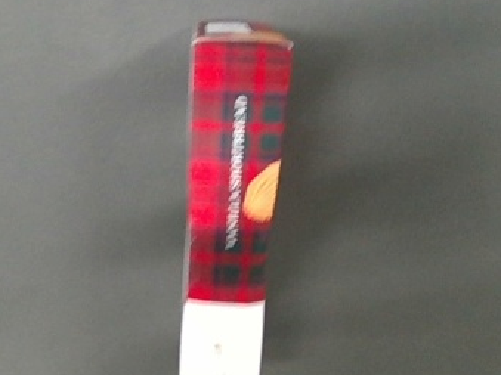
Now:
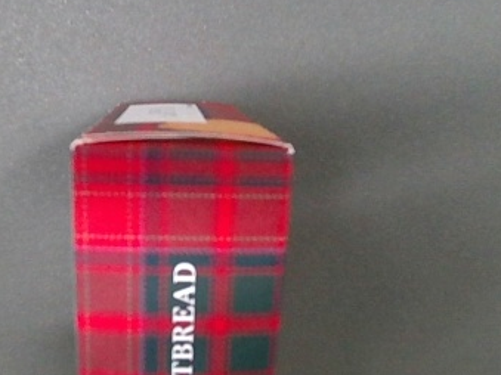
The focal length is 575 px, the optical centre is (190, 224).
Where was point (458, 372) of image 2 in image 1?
[411, 204]
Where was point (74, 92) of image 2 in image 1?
[170, 13]
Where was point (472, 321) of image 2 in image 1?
[420, 169]
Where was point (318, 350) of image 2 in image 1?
[318, 185]
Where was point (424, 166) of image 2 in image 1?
[391, 64]
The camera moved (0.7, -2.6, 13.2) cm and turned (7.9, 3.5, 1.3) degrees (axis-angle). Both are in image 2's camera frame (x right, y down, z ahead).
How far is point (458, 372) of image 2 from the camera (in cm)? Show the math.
Same point in image 1: (411, 204)
Lens distortion: small
Corrected for the turn = (411, 204) rotated by (-7.9, -3.5, -1.3) degrees = (373, 279)
Shift in y = 279 - 372 = -93 px
Pixels from centre = 279 - 224 = 55 px
Depth = (focal length * move down - pixels from centre * move ahead) / shift = (575 * (-2.6) - 55 * 13.2) / (-93) = (-1495 - 726) / (-93) = -2221 / (-93) = 23.9 cm
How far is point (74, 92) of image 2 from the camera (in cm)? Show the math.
Same point in image 1: (170, 13)
Lens distortion: small
Corrected for the turn = (170, 13) rotated by (-7.9, -3.5, -1.3) degrees = (132, 99)
Shift in x = 132 - 74 = 58 px
Pixels from centre = 132 - 190 = -58 px
Depth = (focal length * move right - pixels from centre * move ahead) / shift = (575 * 0.7 - (-58) * 13.2) / 58 = (402.5 - (-765.6)) / 58 = 1168.1 / 58 = 20.1 cm
